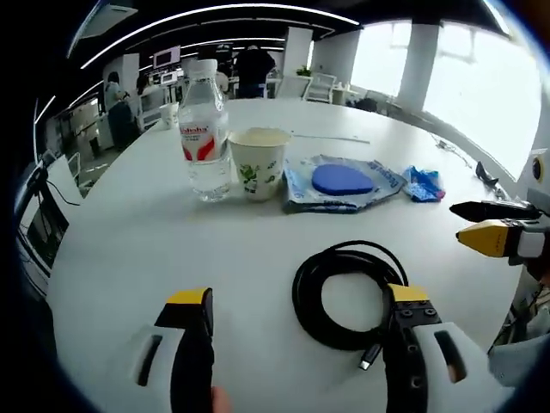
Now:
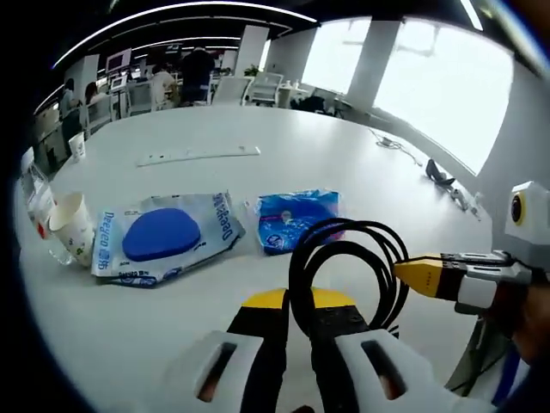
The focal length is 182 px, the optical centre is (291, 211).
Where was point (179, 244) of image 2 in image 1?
[364, 186]
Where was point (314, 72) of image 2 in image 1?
[362, 74]
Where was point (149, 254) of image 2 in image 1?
[343, 190]
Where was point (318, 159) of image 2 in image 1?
[407, 151]
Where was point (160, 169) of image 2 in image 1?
[298, 140]
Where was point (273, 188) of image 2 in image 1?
[394, 165]
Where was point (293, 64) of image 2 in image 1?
[340, 66]
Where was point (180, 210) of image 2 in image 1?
[348, 167]
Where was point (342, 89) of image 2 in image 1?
[392, 92]
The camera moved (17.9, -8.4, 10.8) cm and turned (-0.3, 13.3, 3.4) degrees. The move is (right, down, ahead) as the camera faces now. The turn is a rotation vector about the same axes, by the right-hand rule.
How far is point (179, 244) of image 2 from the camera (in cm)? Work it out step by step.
Same point in image 1: (364, 186)
Lens distortion: too large to triangulate
Depth ≈ 18.1 cm
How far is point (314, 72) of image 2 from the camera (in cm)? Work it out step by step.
Same point in image 1: (362, 74)
Lens distortion: too large to triangulate
Depth ≈ 296.3 cm
